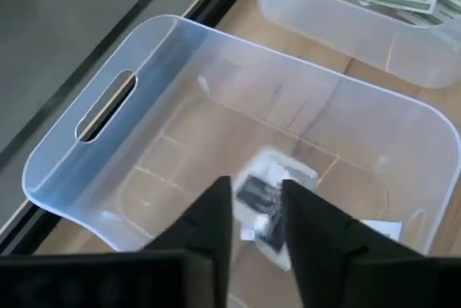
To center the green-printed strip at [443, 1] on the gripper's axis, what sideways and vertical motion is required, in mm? Go 162 mm to the right and 74 mm up.
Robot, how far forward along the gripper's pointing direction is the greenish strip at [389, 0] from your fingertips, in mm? About 183 mm along the axis.
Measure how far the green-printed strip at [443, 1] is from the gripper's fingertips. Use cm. 25.1 cm.
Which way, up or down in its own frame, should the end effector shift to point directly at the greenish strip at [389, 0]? For pointing at the greenish strip at [389, 0], the required vertical shift in the gripper's own frame is up.
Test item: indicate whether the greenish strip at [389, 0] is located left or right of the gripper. Right, I think.
